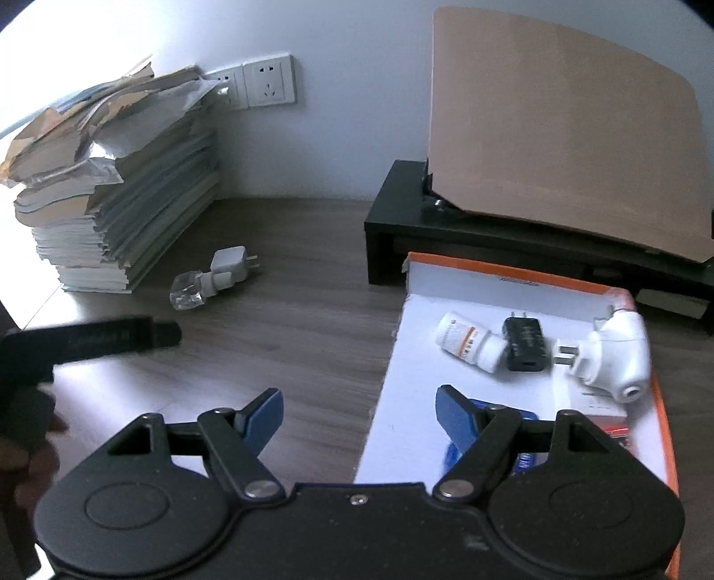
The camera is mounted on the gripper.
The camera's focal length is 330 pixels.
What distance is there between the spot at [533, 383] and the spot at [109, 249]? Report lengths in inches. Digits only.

18.7

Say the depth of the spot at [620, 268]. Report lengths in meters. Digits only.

0.254

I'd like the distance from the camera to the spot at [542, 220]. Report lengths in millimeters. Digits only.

274

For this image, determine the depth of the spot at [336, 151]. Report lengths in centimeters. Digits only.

47.2

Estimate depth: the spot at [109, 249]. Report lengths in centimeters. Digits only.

31.7

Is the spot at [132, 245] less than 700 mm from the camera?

Yes.

